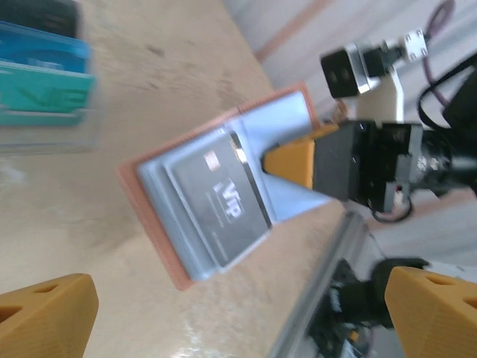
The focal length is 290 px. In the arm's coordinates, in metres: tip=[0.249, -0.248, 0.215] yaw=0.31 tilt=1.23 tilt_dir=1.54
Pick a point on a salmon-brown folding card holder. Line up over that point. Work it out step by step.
Salmon-brown folding card holder: pixel (204, 199)
Going straight down, the gripper lands at: (52, 341)
Error right in the picture ≈ 0.032 m
Error up in the picture ≈ 0.076 m
Picture right, in the arm's axes = (cos(yaw), sin(yaw)) = (cos(0.31), sin(0.31)) = (0.952, 0.305)
Picture up, in the arm's axes = (-sin(yaw), cos(yaw)) = (-0.305, 0.952)
Move = error right × picture right + error up × picture up = 0.032 × (0.952, 0.305) + 0.076 × (-0.305, 0.952) = (0.007, 0.082) m
New position = tip + move = (0.249, -0.248) + (0.007, 0.082) = (0.256, -0.166) m
Distance to move = √(0.007² + 0.082²) = 0.082 m
Lined up already (within 0.02 m)? 0.082 ≥ 0.02, so no
